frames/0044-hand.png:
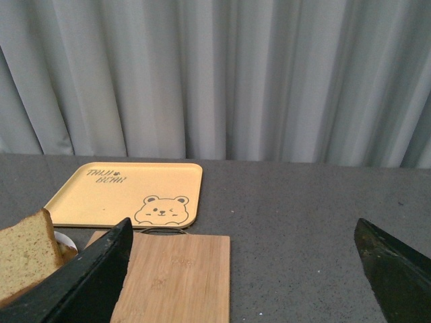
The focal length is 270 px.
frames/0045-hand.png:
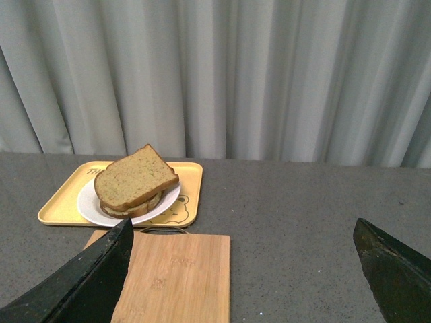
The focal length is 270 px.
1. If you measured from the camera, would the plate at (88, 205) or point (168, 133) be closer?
The plate at (88, 205).
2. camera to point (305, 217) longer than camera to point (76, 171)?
No.
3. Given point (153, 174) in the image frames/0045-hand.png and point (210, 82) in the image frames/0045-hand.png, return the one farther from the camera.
Point (210, 82) in the image frames/0045-hand.png.
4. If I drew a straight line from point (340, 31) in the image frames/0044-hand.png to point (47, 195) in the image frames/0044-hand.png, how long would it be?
73.0 cm.
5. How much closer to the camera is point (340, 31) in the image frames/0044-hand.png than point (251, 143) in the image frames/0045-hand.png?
16.6 cm.
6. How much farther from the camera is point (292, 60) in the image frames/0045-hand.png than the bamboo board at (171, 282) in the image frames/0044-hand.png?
26.0 cm.
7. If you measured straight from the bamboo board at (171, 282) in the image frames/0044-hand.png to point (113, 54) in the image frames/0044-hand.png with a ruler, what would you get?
52.4 cm.
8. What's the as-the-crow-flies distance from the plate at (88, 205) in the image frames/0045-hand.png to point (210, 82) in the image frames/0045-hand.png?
37.9 cm.
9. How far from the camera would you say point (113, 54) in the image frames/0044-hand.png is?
62.5 cm.
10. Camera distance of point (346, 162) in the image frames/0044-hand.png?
73.1 cm.
